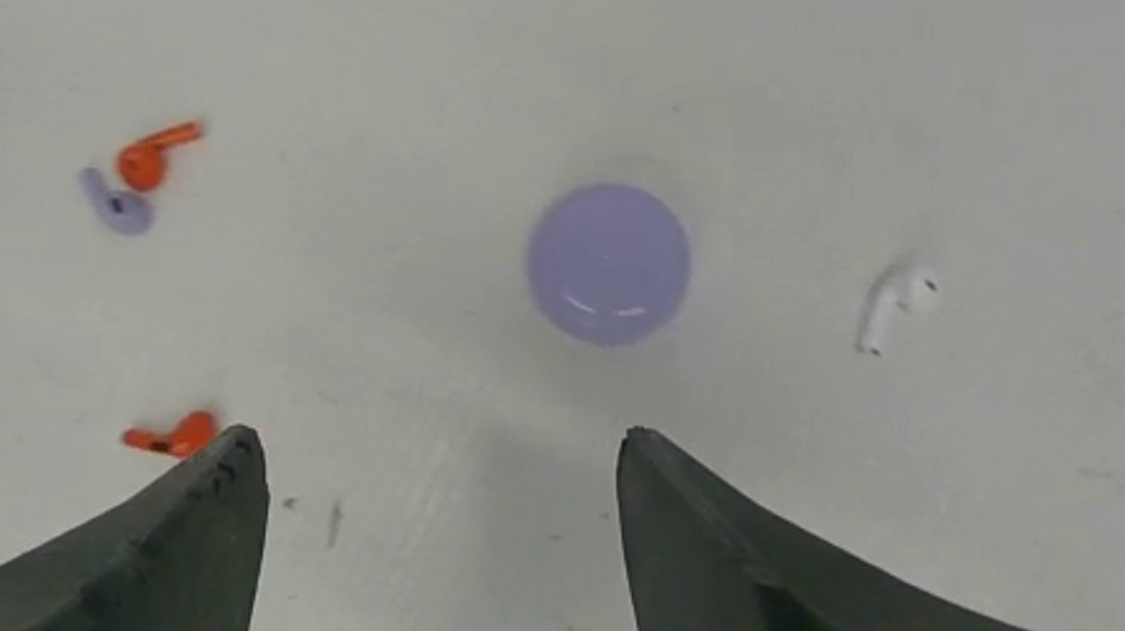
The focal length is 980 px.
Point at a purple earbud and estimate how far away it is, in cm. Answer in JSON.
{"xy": [124, 211], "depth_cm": 33.1}
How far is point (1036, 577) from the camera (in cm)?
28.4
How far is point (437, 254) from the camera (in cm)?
32.1
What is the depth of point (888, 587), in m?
0.089
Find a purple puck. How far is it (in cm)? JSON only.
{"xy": [607, 256], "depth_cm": 29.5}
